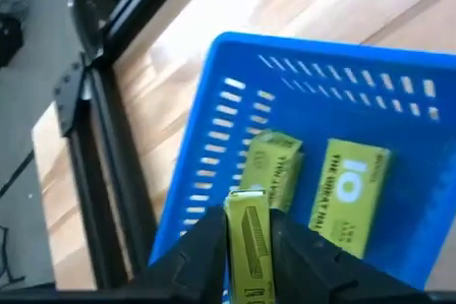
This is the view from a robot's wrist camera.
From the fingertips, the distance to the blue basket at (x=438, y=131) comes to 9.7 centimetres.
The distance from the camera to the small yellow-green box at (x=247, y=245) comes out to 9.2 centimetres.
